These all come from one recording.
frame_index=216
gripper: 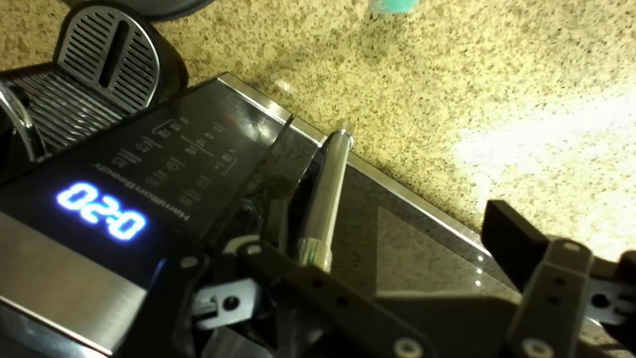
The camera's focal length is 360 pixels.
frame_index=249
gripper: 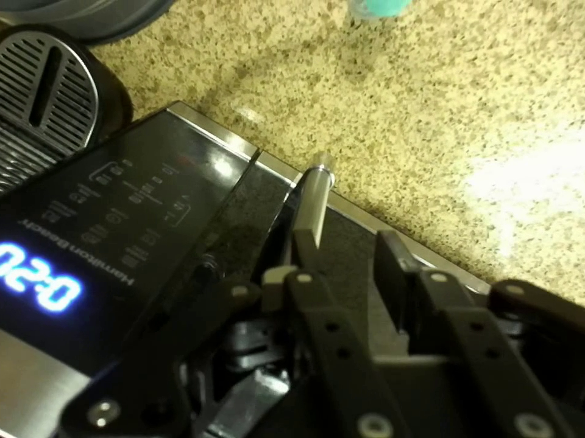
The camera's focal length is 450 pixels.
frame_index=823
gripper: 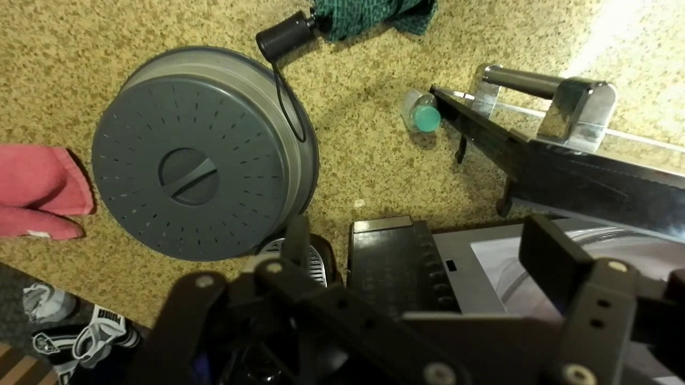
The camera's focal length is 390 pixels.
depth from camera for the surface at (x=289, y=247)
Around 13.0 centimetres
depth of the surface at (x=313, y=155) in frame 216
Around 31.2 centimetres
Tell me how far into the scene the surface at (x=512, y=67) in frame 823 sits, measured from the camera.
Around 45.2 centimetres
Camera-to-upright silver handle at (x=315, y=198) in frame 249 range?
Around 25.3 centimetres
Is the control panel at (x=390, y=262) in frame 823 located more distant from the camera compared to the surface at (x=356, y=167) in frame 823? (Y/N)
N
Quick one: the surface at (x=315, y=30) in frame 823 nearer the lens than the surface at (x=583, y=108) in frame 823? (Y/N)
N
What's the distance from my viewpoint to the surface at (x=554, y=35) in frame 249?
Around 31.3 centimetres
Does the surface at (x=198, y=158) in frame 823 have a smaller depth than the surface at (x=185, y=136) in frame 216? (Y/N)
N
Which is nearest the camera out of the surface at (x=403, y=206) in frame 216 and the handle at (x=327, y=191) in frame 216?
The handle at (x=327, y=191) in frame 216
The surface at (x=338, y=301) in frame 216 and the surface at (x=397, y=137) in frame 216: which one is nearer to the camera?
The surface at (x=338, y=301) in frame 216
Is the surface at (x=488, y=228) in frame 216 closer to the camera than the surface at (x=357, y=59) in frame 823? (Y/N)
Y
